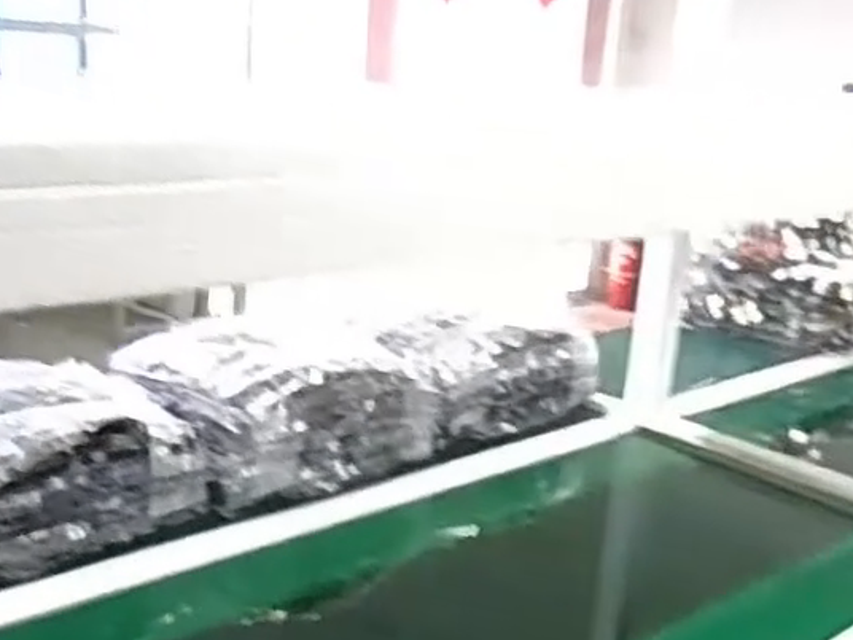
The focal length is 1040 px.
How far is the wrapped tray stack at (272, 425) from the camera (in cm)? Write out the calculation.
Edges: (108, 361), (434, 452)
Actual size ≈ 37.6 cm
Size in the image = sqrt((434 - 108)^2 + (452 - 361)^2) = 338 px
Depth = focal length * actual size / size in the image = 1040 * 37.6 / 338 = 115.7 cm
